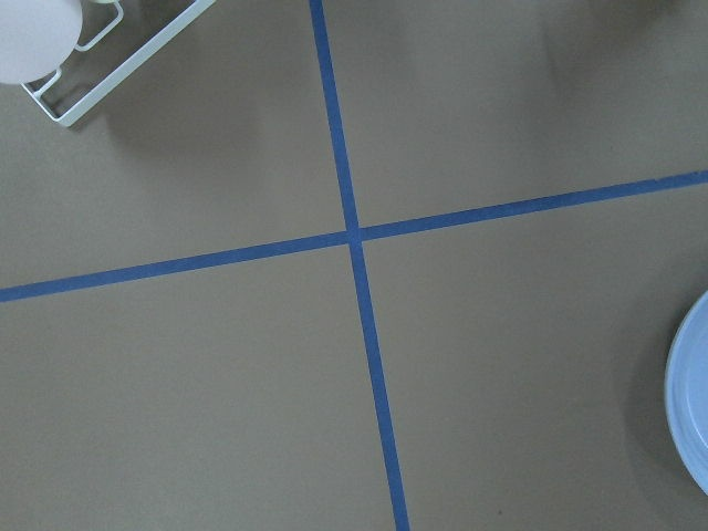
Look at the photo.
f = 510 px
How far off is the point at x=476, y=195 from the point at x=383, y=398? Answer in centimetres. Around 16.8 centimeters, point to point.
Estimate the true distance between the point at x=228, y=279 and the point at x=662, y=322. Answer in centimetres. That's roughly 32.7 centimeters.
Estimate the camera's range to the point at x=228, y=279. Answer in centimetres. Its depth is about 38.7 centimeters.
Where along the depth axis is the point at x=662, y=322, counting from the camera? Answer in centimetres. It's roughly 38.5 centimeters from the lens.
